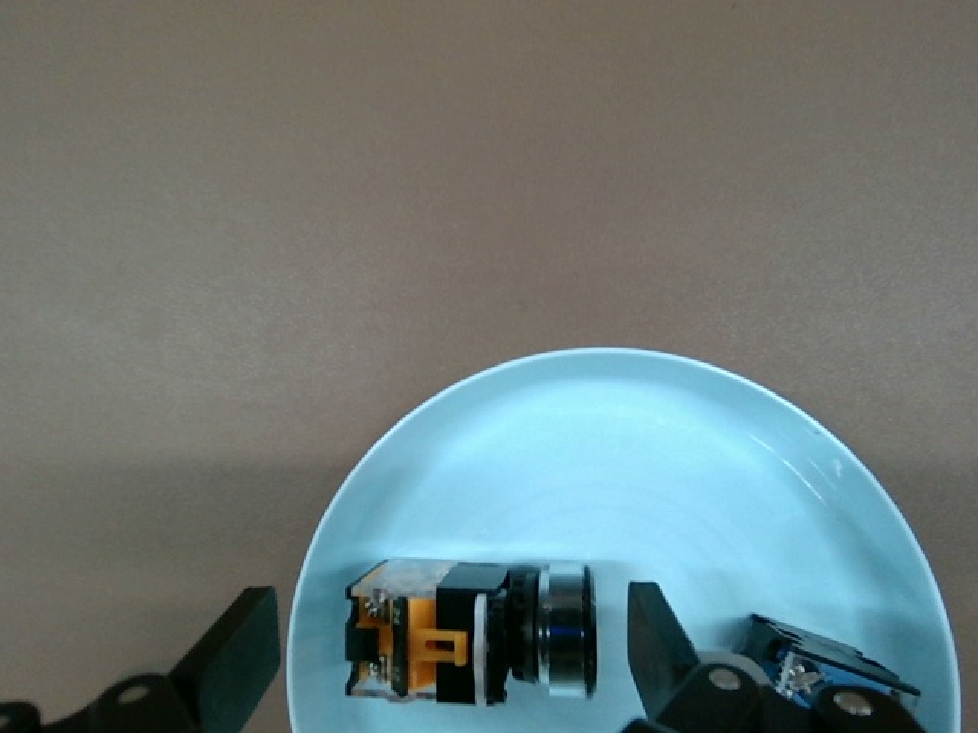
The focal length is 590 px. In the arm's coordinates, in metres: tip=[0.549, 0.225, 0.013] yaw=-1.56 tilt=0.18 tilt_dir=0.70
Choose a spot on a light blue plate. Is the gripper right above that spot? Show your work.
Light blue plate: at (639, 464)
Where the gripper would land: (456, 596)
Offset right in the image ≈ 0.053 m
Offset up in the image ≈ 0.034 m
Image right, in the arm's axes = (cos(yaw), sin(yaw)) = (cos(-1.56), sin(-1.56)) = (0.011, -1.000)
Image up, in the arm's axes = (-sin(yaw), cos(yaw)) = (1.000, 0.011)
Move = offset right × image right + offset up × image up = 0.053 × (0.011, -1.000) + 0.034 × (1.000, 0.011) = (0.035, -0.053) m
Target = tip + move = (0.549, 0.225) + (0.035, -0.053) = (0.584, 0.172) m
Length of the move = √(0.035² + (-0.053)²) = 0.064 m
Lined up (within 0.02 m)? 0.064 ≥ 0.02, so no
